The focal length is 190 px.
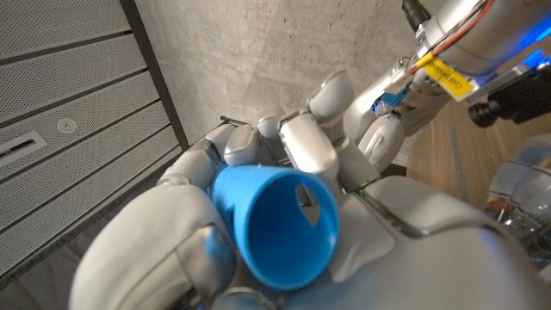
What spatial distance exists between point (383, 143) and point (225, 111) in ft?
3.726

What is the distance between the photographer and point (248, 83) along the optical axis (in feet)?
3.257

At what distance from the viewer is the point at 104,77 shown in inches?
42.22

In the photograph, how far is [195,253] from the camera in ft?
0.173

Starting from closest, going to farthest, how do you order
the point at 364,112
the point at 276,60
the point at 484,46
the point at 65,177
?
1. the point at 484,46
2. the point at 364,112
3. the point at 276,60
4. the point at 65,177

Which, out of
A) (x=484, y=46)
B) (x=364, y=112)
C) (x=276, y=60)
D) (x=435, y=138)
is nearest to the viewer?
(x=484, y=46)

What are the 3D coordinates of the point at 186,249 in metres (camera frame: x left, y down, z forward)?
(0.023, 0.023, 0.053)

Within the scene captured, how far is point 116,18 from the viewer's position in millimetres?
1034

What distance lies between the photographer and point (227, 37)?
2.983 feet

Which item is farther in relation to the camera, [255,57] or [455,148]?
[255,57]

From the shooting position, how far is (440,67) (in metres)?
0.120

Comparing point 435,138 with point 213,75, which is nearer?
point 435,138

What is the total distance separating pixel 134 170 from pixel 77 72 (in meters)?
0.641

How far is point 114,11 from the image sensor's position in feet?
3.335

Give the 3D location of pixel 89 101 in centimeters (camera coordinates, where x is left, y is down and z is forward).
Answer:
(99.5, -29.4, 104.8)

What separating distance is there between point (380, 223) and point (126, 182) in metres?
1.703

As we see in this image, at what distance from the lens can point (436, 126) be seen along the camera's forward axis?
58.9 cm

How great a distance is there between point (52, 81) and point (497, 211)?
150.1 centimetres

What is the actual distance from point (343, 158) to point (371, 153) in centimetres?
9.8

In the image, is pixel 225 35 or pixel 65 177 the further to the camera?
pixel 65 177

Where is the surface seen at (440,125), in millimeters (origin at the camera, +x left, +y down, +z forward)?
(-495, -92, 559)

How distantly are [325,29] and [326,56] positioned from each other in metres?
0.082

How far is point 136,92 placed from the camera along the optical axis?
1243 mm
